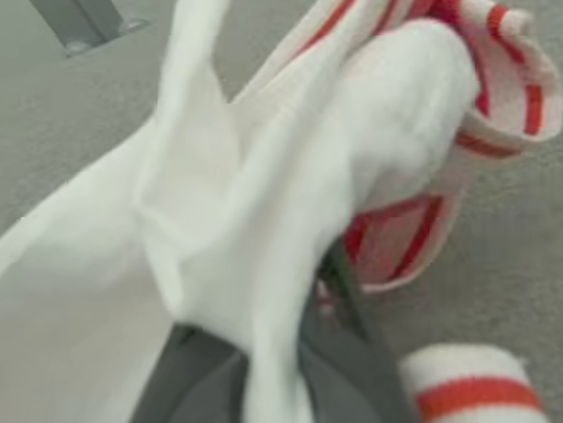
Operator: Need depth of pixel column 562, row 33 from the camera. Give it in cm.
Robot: 23.2
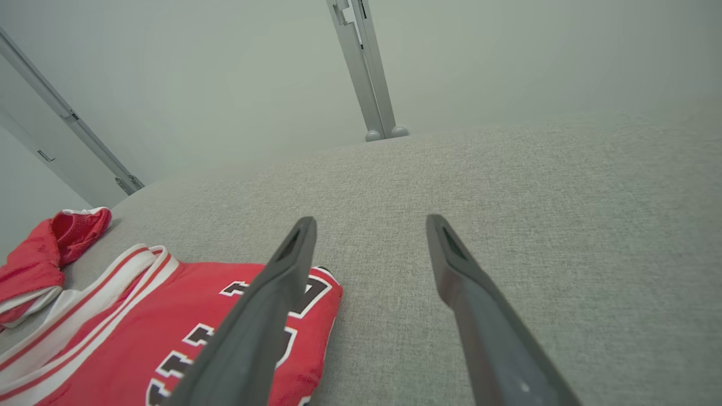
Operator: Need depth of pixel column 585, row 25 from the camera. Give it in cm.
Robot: 44.5
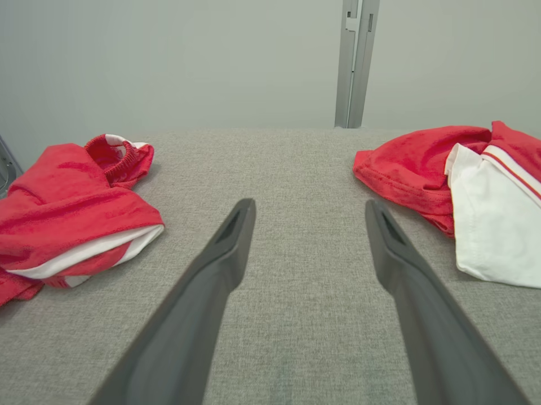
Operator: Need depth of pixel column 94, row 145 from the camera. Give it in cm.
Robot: 28.3
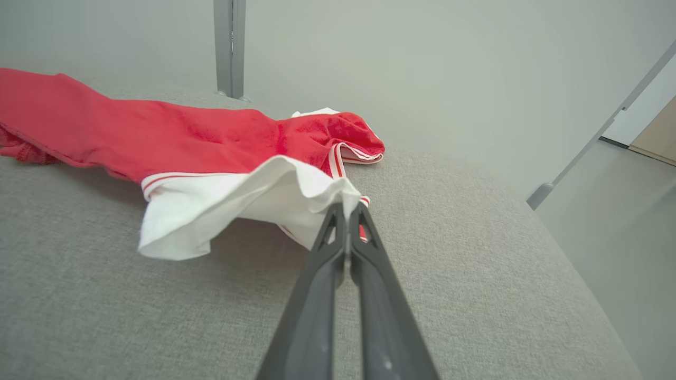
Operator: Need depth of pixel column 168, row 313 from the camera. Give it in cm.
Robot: 15.9
